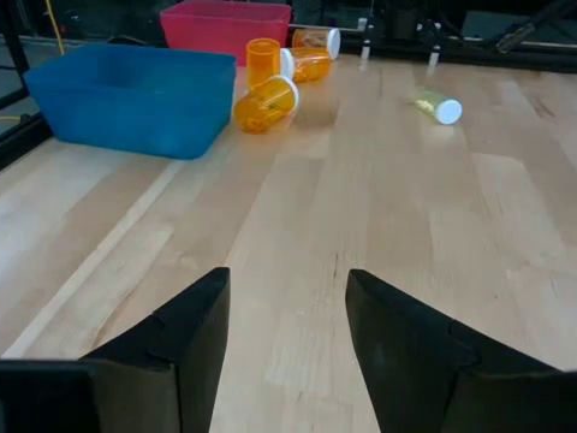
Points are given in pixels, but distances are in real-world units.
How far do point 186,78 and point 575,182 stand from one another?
1.332 feet

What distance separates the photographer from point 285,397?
0.196 meters

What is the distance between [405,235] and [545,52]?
0.540 m

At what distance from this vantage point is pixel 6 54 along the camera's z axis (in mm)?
3328

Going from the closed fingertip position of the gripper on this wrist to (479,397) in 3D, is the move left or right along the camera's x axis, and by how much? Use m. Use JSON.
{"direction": "right", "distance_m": 0.025}

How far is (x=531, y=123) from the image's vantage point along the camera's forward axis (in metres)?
0.480

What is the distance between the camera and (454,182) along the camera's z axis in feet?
1.208

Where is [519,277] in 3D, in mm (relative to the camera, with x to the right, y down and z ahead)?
(156, 41, 276)

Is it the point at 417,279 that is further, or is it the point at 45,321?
the point at 417,279

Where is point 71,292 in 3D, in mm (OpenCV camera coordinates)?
(-140, 49, 238)

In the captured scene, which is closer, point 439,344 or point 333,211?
point 439,344

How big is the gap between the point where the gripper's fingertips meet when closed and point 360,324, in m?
0.023

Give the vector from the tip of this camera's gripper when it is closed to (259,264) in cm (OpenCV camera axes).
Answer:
(-2.1, 1.3, 16.0)

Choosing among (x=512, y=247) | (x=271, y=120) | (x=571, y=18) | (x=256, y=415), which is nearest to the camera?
(x=256, y=415)

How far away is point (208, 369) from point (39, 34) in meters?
4.449

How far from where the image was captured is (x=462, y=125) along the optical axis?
1.530 feet

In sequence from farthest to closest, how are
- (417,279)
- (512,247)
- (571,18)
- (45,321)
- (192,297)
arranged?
1. (571,18)
2. (512,247)
3. (417,279)
4. (45,321)
5. (192,297)

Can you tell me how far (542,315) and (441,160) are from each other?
0.189 m

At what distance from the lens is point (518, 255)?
29.4 centimetres

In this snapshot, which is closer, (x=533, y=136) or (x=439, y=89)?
(x=533, y=136)

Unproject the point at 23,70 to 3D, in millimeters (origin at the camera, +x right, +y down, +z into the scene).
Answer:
(-1982, -1094, 2732)

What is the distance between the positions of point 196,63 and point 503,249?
35.3cm

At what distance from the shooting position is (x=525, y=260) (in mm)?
291

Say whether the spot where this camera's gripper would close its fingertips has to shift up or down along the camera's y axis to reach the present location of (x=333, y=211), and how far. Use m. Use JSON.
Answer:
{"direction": "up", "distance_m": 0.025}

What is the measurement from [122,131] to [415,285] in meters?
0.293

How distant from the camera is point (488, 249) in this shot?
11.67 inches

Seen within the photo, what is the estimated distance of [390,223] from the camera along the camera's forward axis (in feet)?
1.036
